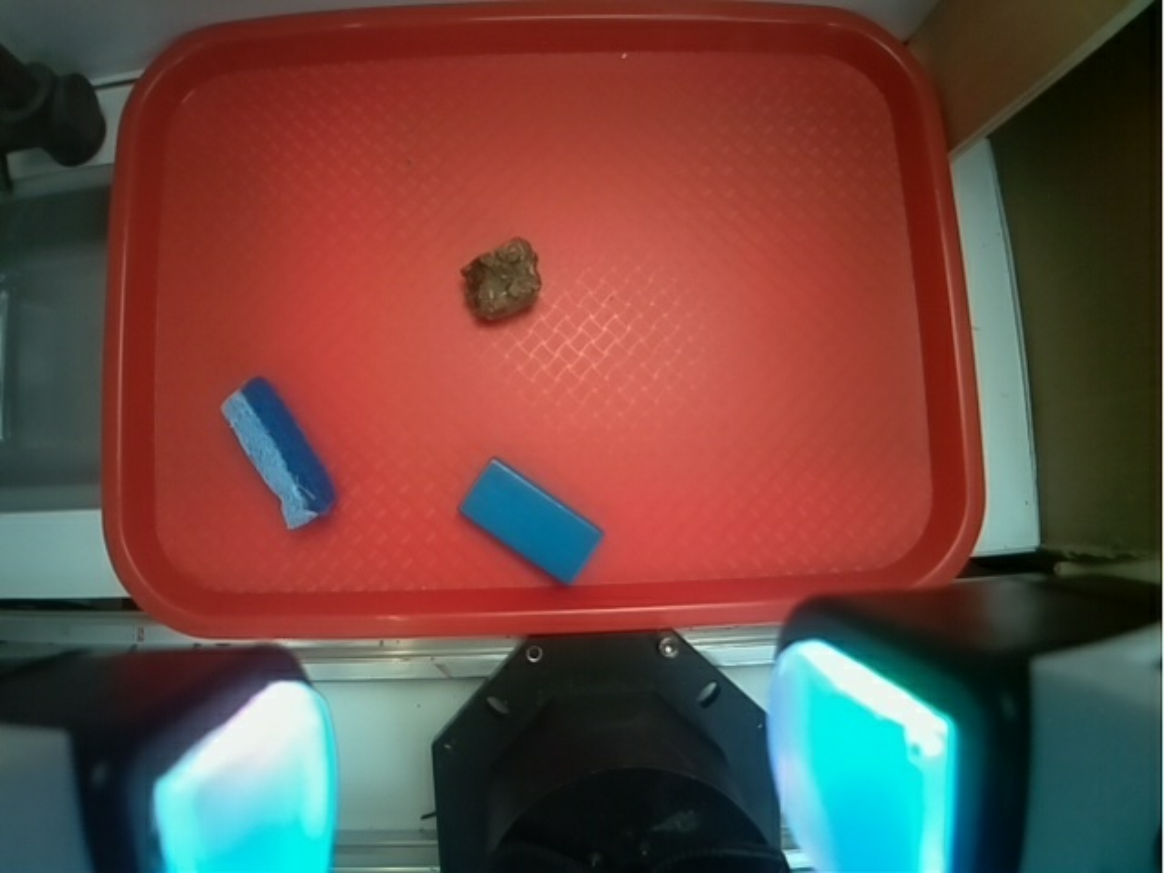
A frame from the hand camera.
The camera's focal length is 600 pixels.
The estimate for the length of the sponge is 63 millimeters.
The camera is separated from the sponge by 244 millimeters.
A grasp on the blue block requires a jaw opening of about 29 millimeters.
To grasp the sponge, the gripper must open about 23 millimeters.
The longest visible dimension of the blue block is 58 millimeters.
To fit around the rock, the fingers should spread 35 millimeters.
